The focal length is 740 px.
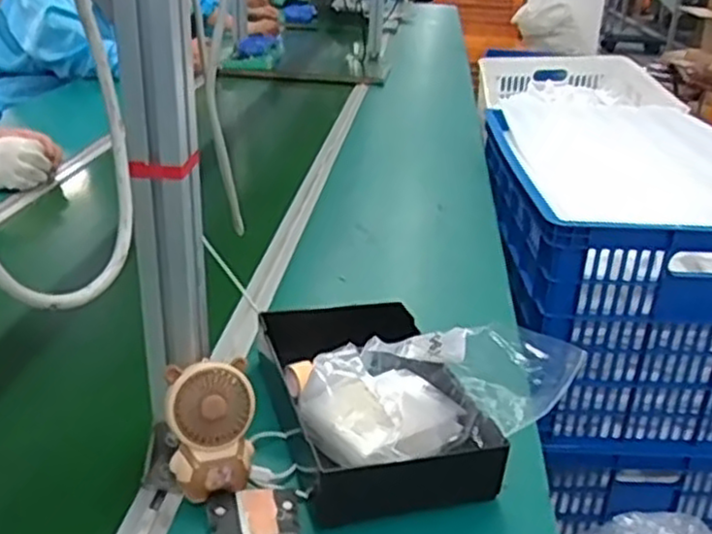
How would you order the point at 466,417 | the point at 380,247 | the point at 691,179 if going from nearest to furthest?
the point at 466,417, the point at 380,247, the point at 691,179

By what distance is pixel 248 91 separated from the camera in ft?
6.654

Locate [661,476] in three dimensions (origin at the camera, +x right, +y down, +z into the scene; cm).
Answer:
(50.5, 34.6, 122.8)

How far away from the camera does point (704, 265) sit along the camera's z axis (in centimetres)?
109.7

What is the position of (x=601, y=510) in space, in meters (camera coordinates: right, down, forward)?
(0.420, 0.415, 1.266)

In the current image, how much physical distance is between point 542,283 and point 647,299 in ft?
0.513

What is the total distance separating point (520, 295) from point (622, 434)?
0.913 feet

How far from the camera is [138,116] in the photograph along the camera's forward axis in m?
0.521

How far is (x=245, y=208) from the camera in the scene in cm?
214.7

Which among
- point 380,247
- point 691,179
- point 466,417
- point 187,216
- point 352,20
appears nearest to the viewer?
point 187,216

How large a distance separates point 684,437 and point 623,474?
0.115m

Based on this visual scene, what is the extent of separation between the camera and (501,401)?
651 millimetres

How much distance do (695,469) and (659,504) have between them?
3.62 inches

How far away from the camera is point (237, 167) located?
2.142 metres

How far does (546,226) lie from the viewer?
3.470 ft

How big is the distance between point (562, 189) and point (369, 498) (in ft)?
3.826

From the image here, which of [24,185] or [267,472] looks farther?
[24,185]

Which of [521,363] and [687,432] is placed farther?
[687,432]

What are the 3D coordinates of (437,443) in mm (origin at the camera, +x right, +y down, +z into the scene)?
(70, 151, 637)

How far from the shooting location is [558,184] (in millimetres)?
1601

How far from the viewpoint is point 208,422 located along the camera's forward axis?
580 millimetres

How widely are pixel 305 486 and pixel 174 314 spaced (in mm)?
177

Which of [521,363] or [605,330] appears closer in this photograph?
[521,363]
